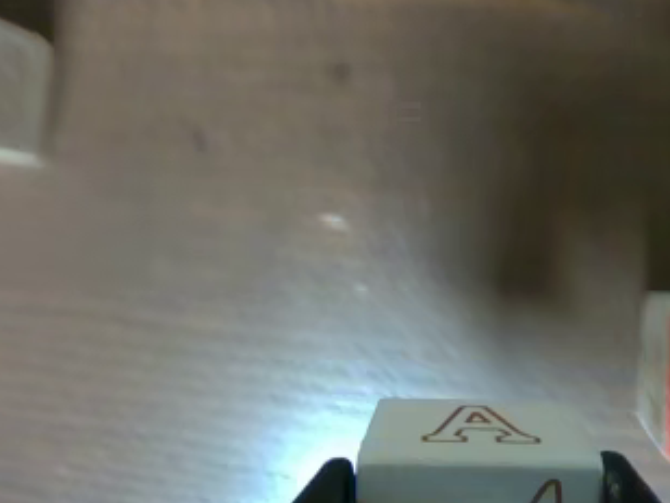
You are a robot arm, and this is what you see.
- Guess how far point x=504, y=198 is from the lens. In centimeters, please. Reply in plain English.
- Roughly 16.1 centimeters.
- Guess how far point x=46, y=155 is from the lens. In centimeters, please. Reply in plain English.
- Roughly 19.1 centimeters.
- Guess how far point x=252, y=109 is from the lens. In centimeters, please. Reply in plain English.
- Roughly 17.7 centimeters.
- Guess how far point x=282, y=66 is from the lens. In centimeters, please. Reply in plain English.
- Roughly 17.4 centimeters.
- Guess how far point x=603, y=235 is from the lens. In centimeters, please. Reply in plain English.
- Roughly 15.5 centimeters.
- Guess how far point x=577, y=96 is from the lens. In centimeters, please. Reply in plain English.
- Roughly 15.6 centimeters.
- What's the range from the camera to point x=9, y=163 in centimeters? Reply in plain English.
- Approximately 19.3 centimeters.
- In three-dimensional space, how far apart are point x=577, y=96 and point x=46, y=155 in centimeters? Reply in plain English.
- approx 13.1 centimeters
